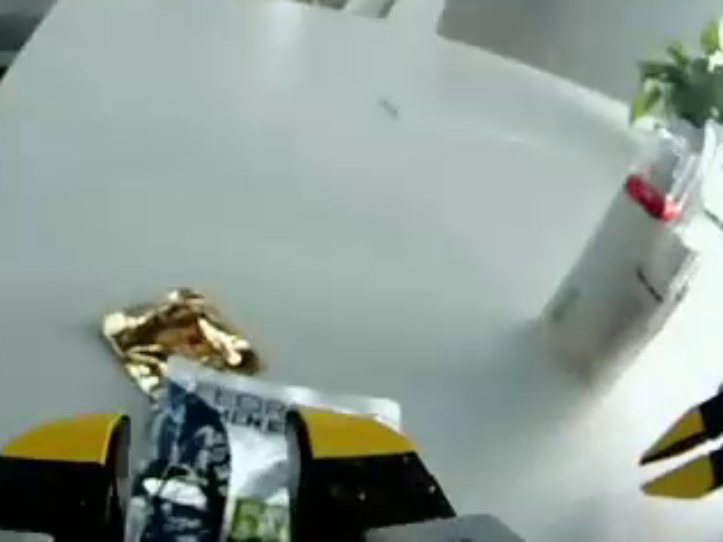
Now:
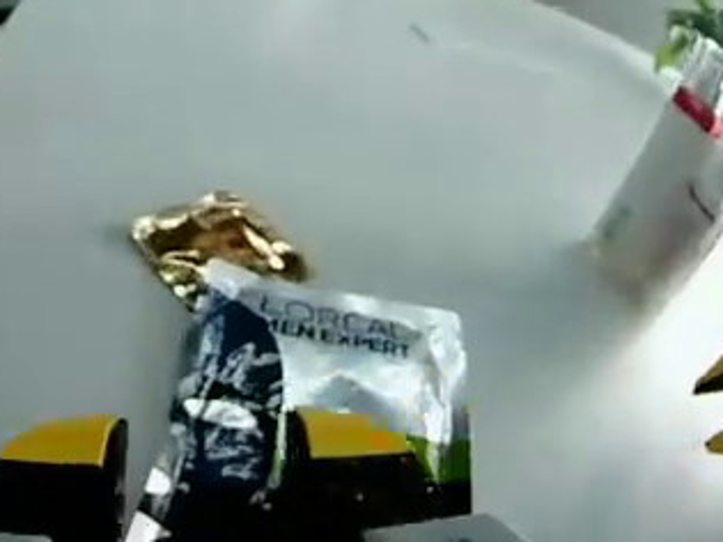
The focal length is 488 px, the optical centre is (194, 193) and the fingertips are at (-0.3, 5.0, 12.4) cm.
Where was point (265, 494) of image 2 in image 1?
out of view
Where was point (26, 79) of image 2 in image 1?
[9, 166]
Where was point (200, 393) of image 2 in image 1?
[160, 474]
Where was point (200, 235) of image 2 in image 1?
[163, 331]
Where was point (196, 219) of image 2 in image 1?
[160, 316]
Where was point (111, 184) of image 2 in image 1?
[85, 280]
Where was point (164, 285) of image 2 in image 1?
[129, 378]
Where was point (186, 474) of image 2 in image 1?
out of view
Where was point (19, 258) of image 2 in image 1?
[2, 349]
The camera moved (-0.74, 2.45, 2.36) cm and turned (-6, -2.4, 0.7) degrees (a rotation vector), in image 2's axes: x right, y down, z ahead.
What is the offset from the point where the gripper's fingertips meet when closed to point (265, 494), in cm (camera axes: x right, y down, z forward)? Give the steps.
In image 1: out of view, so can't triangulate
Depth ~ 13.2 cm
Right of the camera ~ 2.2 cm
Down from the camera ~ 9.5 cm
Offset = (right, down, depth) - fingertips = (2.2, 9.5, 13.2) - (-0.3, 5.0, 12.4) = (2.5, 4.5, 0.8) cm
If I closed now, would that point be between the fingertips? no
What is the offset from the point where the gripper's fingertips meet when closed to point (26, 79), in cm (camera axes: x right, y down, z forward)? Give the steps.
In image 1: (9, 166)
Lens distortion: too large to triangulate
Depth ~ 31.3 cm
Right of the camera ~ -11.5 cm
Down from the camera ~ -7.8 cm
Offset = (right, down, depth) - fingertips = (-11.5, -7.8, 31.3) - (-0.3, 5.0, 12.4) = (-11.2, -12.8, 18.9) cm
If I closed now, would that point be between the fingertips? no
